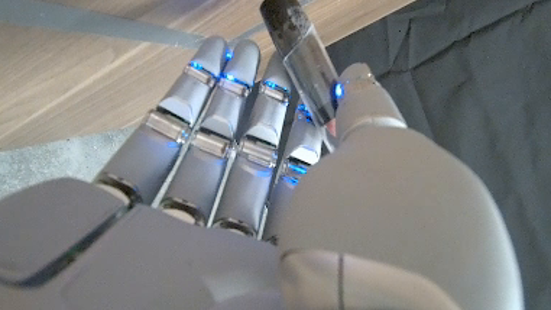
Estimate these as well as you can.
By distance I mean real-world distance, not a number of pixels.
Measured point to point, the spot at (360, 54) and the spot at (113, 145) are 0.43 m apart.
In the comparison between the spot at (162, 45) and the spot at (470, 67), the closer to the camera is the spot at (162, 45).
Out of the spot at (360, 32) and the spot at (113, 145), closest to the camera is the spot at (113, 145).
